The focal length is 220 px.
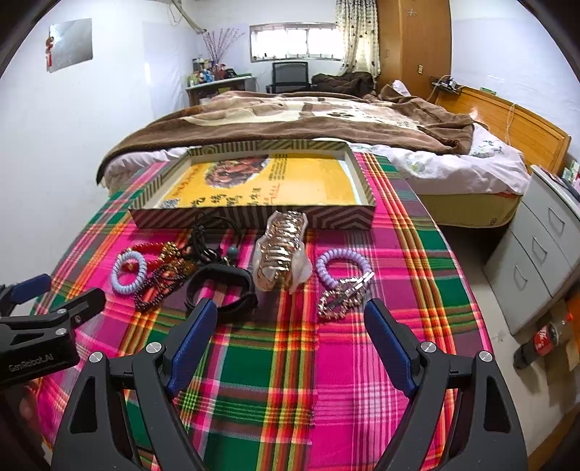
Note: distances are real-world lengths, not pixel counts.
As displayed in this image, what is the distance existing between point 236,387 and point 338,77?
2.724 m

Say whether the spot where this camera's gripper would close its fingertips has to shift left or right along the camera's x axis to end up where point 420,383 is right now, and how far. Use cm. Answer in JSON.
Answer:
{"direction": "right", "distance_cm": 4.3}

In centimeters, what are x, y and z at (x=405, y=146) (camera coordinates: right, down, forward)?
(41.8, -34.2, 66.0)

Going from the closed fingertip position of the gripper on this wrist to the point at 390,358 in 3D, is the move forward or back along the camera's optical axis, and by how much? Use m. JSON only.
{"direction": "back", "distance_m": 0.052}

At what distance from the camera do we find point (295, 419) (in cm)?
11.6

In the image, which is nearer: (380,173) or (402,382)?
(402,382)

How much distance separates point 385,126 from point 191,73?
2.439 metres

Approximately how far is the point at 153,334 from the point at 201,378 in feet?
0.209

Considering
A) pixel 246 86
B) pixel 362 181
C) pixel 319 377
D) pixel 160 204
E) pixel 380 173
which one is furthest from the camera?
pixel 246 86

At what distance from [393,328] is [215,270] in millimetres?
161

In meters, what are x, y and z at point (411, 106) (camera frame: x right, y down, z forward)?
(0.888, -0.983, 1.201)

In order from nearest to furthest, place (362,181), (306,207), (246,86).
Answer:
(306,207)
(362,181)
(246,86)

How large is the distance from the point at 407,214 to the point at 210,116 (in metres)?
0.932

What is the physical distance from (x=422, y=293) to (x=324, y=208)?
5.28 inches

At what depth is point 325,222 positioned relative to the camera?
0.815ft

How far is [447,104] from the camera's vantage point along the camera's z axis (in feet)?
4.180

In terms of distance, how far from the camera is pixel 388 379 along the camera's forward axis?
13.1cm

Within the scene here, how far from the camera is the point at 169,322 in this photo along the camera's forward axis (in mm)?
171

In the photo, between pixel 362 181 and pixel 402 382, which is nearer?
pixel 402 382

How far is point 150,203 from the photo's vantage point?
30.1 cm

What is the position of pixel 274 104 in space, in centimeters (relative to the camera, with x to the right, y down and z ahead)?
(-6.8, -71.7, 99.4)

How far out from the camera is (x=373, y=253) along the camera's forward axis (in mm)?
227

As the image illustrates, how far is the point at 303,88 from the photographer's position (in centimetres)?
212.5

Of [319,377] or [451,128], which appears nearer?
[319,377]

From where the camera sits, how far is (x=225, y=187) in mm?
331

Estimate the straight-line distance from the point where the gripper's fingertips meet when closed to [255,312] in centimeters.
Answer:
6.4

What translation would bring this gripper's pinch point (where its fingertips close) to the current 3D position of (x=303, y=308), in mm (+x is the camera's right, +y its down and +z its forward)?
(12, 19, 54)
